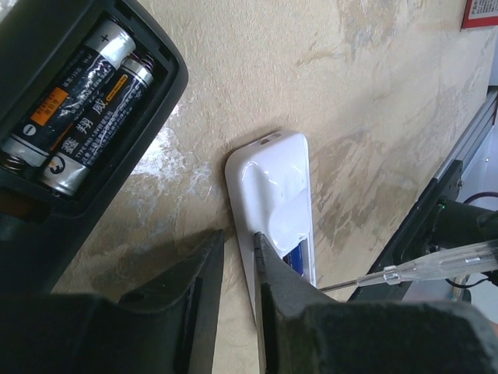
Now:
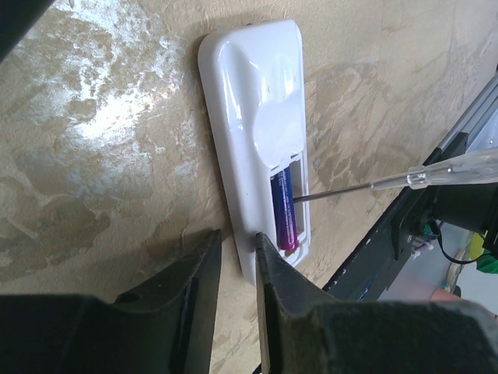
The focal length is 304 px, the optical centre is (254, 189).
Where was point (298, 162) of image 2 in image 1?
[305, 240]
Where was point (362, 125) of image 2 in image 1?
[360, 180]
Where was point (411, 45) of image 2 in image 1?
[401, 103]
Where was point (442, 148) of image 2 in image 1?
[438, 178]
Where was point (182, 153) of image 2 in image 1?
hidden
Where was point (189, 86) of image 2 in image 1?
[215, 195]
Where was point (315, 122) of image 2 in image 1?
[318, 191]
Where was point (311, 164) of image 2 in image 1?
[316, 225]
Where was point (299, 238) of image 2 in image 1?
hidden
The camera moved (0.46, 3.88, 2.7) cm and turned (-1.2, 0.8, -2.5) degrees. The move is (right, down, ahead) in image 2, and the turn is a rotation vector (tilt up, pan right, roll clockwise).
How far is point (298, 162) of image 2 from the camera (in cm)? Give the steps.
Same point in image 1: (305, 240)
Lens distortion: small
With the camera's turn undone = (305, 240) rotated by (1.2, -0.8, 2.5) degrees = (298, 235)
Disparity in y = 235 - 162 = 73 px
Pixels from centre = 235 - 189 = 46 px
Depth = (focal length × move down - pixels from centre × move ahead) / disparity = (304 × 3.88 - 46 × 2.7) / 73 = (1179.52 - 124.2) / 73 = 1055.32 / 73 = 14.5 cm
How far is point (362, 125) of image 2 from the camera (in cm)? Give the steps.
Same point in image 1: (360, 180)
Lens distortion: small
With the camera's turn undone = (360, 180) rotated by (1.2, -0.8, 2.5) degrees = (356, 178)
Disparity in y = 178 - 125 = 53 px
Pixels from centre = 178 - 189 = -11 px
Depth = (focal length × move down - pixels from centre × move ahead) / disparity = (304 × 3.88 - (-11) × 2.7) / 53 = (1179.52 - (-29.7)) / 53 = 1209.22 / 53 = 22.8 cm
